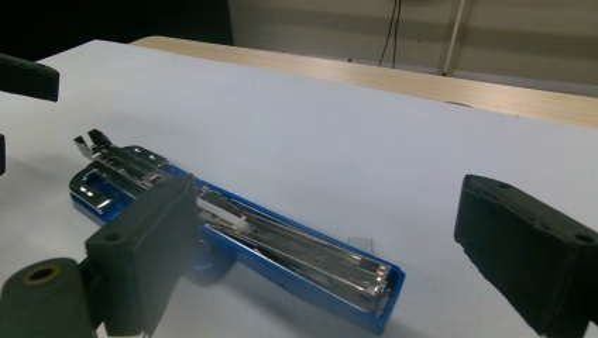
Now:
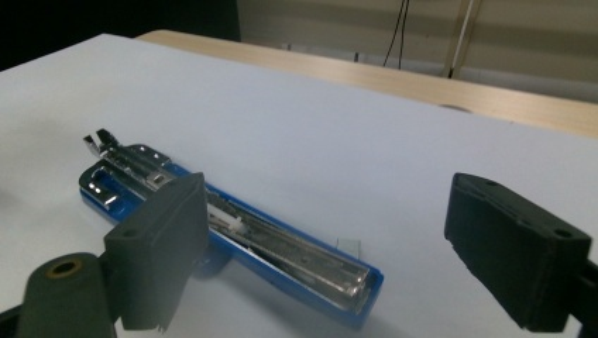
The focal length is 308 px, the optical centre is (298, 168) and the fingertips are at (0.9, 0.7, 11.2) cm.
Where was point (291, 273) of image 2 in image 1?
[302, 274]
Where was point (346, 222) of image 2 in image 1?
[356, 220]
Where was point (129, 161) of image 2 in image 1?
[123, 162]
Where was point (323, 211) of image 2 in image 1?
[330, 210]
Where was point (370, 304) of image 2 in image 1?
[392, 305]
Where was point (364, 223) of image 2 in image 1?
[374, 221]
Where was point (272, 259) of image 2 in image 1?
[282, 260]
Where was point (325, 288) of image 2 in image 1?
[341, 288]
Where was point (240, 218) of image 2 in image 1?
[244, 218]
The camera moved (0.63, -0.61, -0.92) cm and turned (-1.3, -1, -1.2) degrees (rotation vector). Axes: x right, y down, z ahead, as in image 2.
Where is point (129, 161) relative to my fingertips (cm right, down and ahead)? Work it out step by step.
Match in image 1: (123, 162)
Lens distortion: small
With the camera's turn undone = (123, 162) rotated by (1.3, 1, 1.2) degrees = (130, 152)
Shift in y = 152 - 161 = -9 px, too small to triangulate
Estimated depth: about 20.0 cm
Right of the camera = (x - centre x) * depth / focal length = (129 - 298) * 20.0 / 308 = -11.0 cm
Down from the camera = (y - centre y) * depth / focal length = (161 - 168) * 20.0 / 308 = -0.5 cm
From the fingertips = (right, down, depth) - fingertips = (-11.0, -0.5, 20.0) - (0.9, 0.7, 11.2) = (-11.9, -1.2, 8.8) cm
Between the fingers? no
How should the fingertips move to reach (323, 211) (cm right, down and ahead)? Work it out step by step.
Match in image 1: (330, 210)
Lens distortion: small
With the camera's turn undone = (330, 210) rotated by (1.3, 1, 1.2) degrees = (335, 204)
Shift in x = 335 - 323 = 12 px
Pixels from centre = 335 - 298 = 37 px
Depth = (focal length * move right - pixels from centre * move ahead) / shift = (308 * 0.63 - 37 * (-0.92)) / 12 = (194.04 - (-34.04)) / 12 = 228.08 / 12 = 19.0 cm
Right of the camera = (x - centre x) * depth / focal length = (323 - 298) * 19.0 / 308 = 1.5 cm
Down from the camera = (y - centre y) * depth / focal length = (211 - 168) * 19.0 / 308 = 2.7 cm
From the fingertips = (right, down, depth) - fingertips = (1.5, 2.7, 19.0) - (0.9, 0.7, 11.2) = (0.6, 2.0, 7.8) cm
Between the fingers? no
